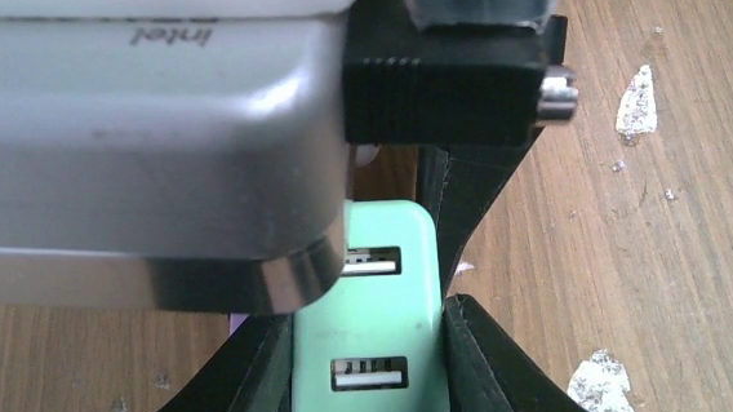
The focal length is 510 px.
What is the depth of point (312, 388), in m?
0.081
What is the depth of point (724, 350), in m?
0.147
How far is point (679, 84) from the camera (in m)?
0.175
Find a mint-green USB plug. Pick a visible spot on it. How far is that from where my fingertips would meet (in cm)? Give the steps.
Where the fingertips would meet: pixel (372, 327), depth ≈ 9.5 cm
Mint-green USB plug: pixel (368, 366), depth ≈ 8.2 cm
Ahead = object depth - fingertip depth = 8.2 - 9.5 = -1.3 cm
Right of the fingertips ≈ -0.1 cm
Down from the fingertips ≈ 0.1 cm
Straight-line distance = √(ahead² + right² + down²) = √((-1.3)² + (-0.1)² + 0.1²) = 1.3 cm
